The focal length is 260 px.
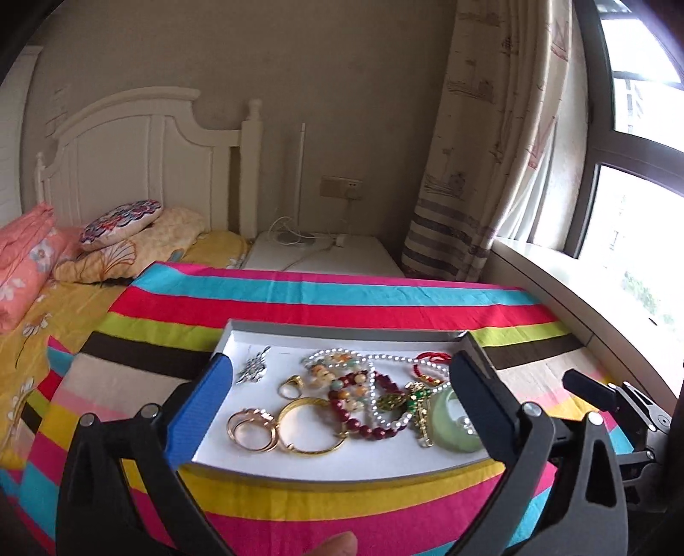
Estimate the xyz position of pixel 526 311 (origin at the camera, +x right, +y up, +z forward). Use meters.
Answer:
(0.373, -0.060, 0.433)

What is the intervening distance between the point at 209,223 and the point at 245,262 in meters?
0.37

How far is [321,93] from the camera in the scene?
86.4 cm

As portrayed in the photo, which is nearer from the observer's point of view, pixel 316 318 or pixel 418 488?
pixel 418 488

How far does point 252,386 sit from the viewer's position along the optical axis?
232 mm

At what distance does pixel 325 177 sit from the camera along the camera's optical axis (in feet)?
3.38

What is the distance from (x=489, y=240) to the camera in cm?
61.4

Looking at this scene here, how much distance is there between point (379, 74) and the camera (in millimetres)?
842

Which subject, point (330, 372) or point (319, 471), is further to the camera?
point (330, 372)

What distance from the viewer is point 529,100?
0.40 m

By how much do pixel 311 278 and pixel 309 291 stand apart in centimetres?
4.1

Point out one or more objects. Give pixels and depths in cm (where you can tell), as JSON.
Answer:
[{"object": "dark red bead bracelet", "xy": [354, 411]}, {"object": "grey jewelry tray", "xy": [342, 333], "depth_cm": 29.0}, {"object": "pearl necklace", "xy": [371, 393]}, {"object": "gold bangle", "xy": [309, 427]}, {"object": "striped bed cover", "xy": [325, 300], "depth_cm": 39.6}, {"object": "jade bangle", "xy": [452, 421]}]

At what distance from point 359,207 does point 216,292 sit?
0.85 meters

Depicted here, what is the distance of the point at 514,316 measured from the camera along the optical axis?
410 millimetres

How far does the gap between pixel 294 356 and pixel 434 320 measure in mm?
218

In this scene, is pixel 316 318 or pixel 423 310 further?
pixel 423 310

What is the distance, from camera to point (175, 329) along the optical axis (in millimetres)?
285

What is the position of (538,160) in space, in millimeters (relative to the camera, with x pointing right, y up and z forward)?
(534, 327, 504)
